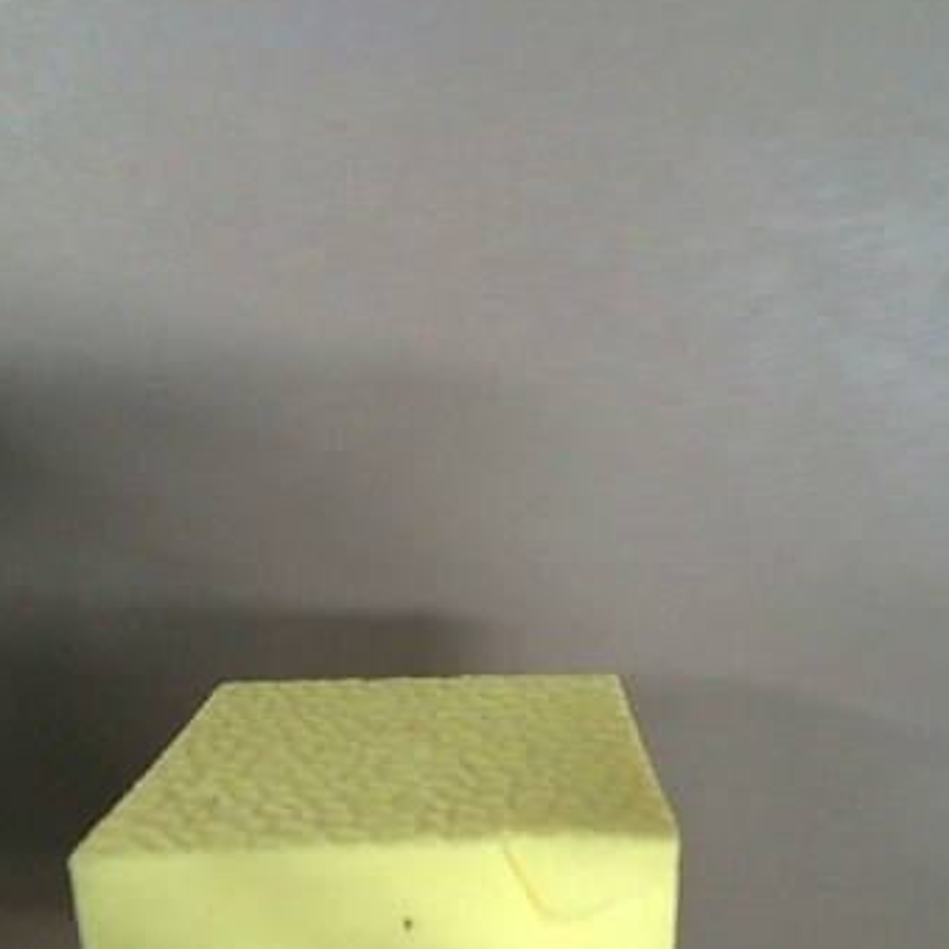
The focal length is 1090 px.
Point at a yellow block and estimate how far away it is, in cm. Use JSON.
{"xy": [379, 888], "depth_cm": 10.5}
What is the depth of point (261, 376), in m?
0.20
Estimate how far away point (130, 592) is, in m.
0.21
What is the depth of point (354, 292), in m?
0.20
